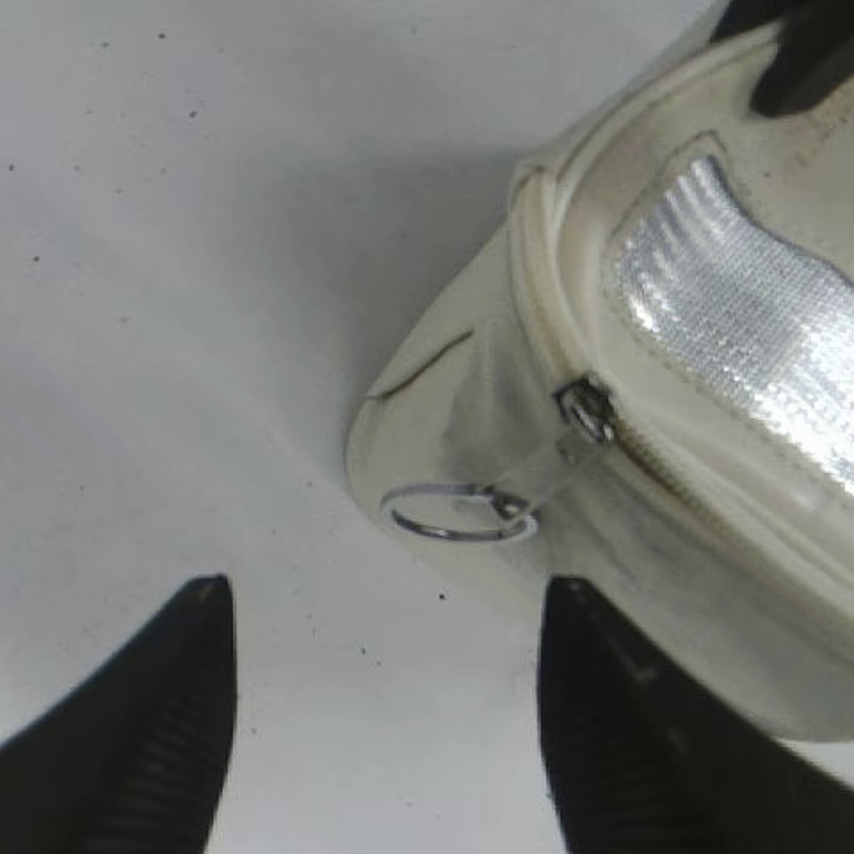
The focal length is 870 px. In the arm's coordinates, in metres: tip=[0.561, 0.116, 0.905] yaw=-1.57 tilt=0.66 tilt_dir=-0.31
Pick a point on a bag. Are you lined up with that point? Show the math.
Bag: pixel (666, 399)
Spot straight below the gripper: (262, 624)
Error right in the image ≈ 0.048 m
Error up in the image ≈ 0.036 m
Image right, in the arm's axes = (cos(yaw), sin(yaw)) = (cos(-1.57), sin(-1.57)) = (0.001, -1.000)
Image up, in the arm's axes = (-sin(yaw), cos(yaw)) = (1.000, 0.001)
Move = error right · image right + error up · image up = 0.048 · (0.001, -1.000) + 0.036 · (1.000, 0.001) = (0.036, -0.048) m
Goal = tip + move = (0.561, 0.116) + (0.036, -0.048) = (0.597, 0.068) m
Length of the move = √(0.036² + (-0.048)²) = 0.060 m
Lined up (within 0.02 m)? 0.060 ≥ 0.02, so no
